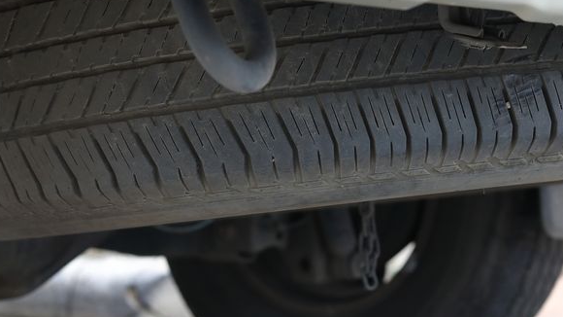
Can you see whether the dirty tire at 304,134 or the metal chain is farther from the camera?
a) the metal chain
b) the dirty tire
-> a
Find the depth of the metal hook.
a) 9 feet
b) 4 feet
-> b
